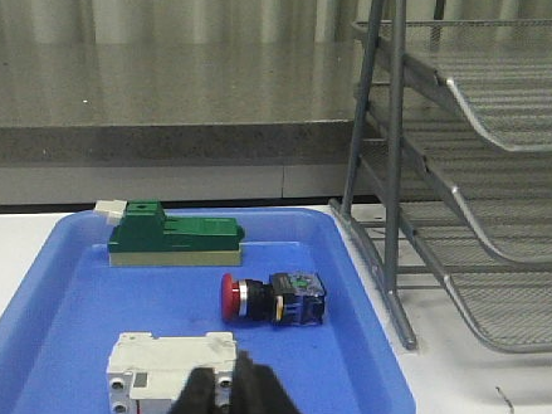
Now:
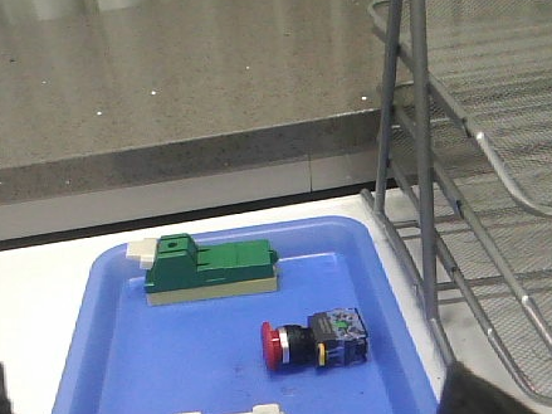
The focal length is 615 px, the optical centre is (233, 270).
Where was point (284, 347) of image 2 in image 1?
[243, 299]
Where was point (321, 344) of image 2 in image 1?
[280, 296]
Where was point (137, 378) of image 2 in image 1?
[89, 320]
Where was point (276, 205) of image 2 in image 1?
[247, 205]
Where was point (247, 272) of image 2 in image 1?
[212, 241]
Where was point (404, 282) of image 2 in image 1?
[364, 269]
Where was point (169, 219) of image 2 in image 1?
hidden
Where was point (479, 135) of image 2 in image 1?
[450, 81]
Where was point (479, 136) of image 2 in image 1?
[450, 82]
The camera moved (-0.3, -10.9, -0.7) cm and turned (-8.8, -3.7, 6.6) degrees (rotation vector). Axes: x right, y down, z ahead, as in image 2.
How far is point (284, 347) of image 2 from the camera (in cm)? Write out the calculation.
In image 1: (243, 299)
Lens distortion: small
Without the rotation = (243, 299) rotated by (8.8, 3.7, -6.6) degrees = (281, 201)
Parallax in y = 201 - 347 = -146 px
Pixels from centre = 201 - 270 = -69 px
Depth = (focal length * move down - pixels from centre * move ahead) / parallax = (615 * (-10.9) - (-69) * (-0.7)) / (-146) = (-6703.5 - 48.3) / (-146) = -6751.8 / (-146) = 46.2 cm
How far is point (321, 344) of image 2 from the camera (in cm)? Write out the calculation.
In image 1: (280, 296)
Lens distortion: small
Without the rotation = (280, 296) rotated by (8.8, 3.7, -6.6) degrees = (318, 193)
Parallax in y = 193 - 344 = -151 px
Pixels from centre = 193 - 270 = -77 px
Depth = (focal length * move down - pixels from centre * move ahead) / parallax = (615 * (-10.9) - (-77) * (-0.7)) / (-151) = (-6703.5 - 53.9) / (-151) = -6757.4 / (-151) = 44.8 cm
